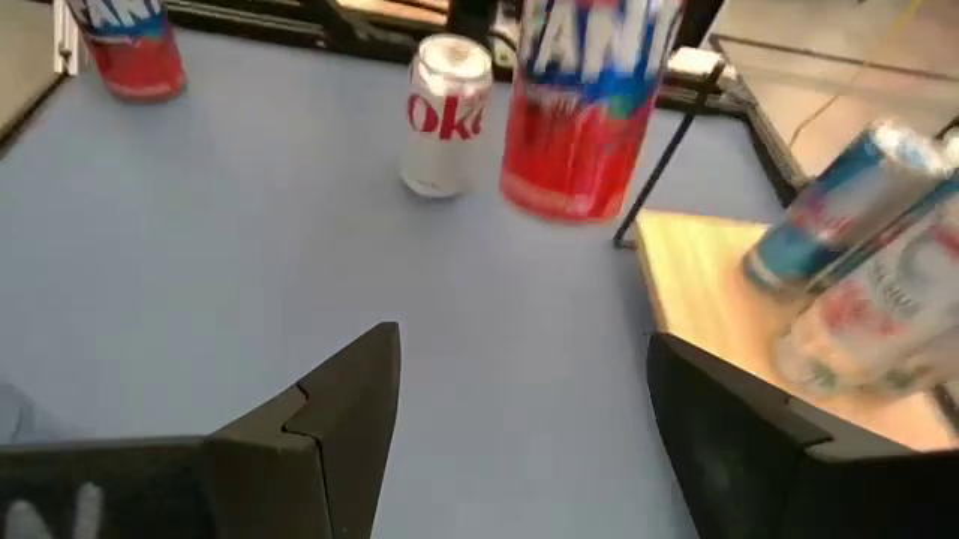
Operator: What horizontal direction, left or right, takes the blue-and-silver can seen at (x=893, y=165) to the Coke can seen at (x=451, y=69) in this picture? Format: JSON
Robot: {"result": "left"}
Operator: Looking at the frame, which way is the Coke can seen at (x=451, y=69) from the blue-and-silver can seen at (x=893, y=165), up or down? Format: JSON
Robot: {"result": "up"}
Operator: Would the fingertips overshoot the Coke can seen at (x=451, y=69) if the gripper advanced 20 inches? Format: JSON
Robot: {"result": true}
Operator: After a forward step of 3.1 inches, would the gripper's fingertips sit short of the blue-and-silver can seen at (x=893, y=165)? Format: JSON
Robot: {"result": true}
